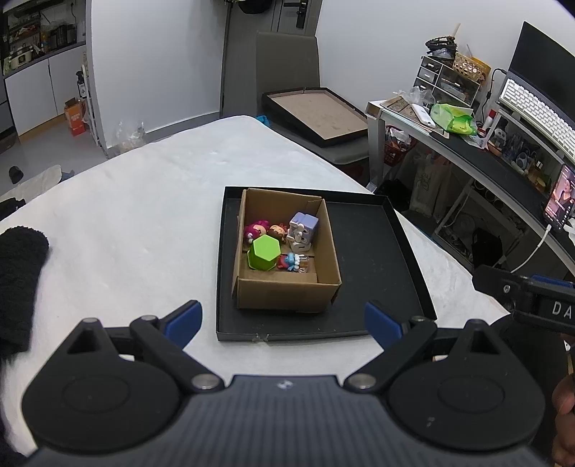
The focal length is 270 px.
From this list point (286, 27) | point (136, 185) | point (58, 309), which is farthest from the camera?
point (286, 27)

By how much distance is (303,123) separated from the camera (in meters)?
0.85

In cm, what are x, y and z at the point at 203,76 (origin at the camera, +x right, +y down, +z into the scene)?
(-53.3, -108.1, 149.8)

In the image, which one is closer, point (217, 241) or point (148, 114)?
point (217, 241)

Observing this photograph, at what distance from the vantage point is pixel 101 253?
44.4 centimetres

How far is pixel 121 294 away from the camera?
39.9 centimetres

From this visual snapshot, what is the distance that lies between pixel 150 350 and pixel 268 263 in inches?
14.56

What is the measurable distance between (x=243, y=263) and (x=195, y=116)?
5.242ft

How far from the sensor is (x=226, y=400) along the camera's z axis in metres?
0.05

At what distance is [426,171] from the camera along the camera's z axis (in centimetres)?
83.2

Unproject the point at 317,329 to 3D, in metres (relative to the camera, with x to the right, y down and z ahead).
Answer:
(0.056, 0.149, 0.417)

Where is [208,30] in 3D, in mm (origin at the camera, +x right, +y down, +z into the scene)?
(-470, -1317, 1265)

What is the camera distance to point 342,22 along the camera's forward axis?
0.88 metres

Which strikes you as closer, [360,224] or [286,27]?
[360,224]

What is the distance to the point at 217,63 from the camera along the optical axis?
1496 millimetres

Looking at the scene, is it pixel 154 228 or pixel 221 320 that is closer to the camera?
pixel 221 320

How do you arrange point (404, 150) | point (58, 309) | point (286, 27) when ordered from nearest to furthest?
point (58, 309), point (404, 150), point (286, 27)

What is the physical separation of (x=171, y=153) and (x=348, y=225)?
52.7 centimetres

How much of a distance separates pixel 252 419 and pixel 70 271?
54.6 centimetres

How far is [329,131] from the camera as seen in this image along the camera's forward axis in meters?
0.93

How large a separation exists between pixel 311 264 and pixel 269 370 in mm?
210

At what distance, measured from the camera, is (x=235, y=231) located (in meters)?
0.53

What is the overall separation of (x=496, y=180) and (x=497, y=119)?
13.50 inches
